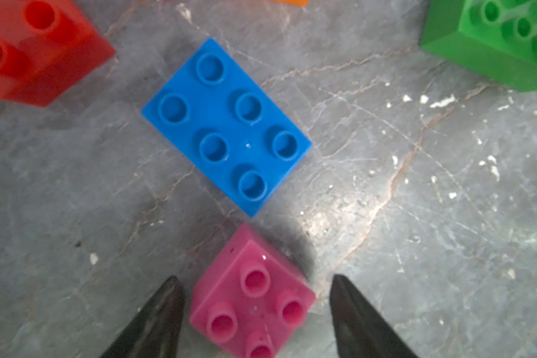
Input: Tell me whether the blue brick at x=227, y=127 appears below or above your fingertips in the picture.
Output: above
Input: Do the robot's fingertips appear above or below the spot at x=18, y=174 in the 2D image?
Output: below
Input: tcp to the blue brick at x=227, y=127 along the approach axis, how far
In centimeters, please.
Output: 1.3 cm
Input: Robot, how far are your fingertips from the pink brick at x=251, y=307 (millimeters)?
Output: 12 mm
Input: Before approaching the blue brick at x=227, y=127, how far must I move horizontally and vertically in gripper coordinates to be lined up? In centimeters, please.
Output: 0.9 cm left, 5.5 cm up
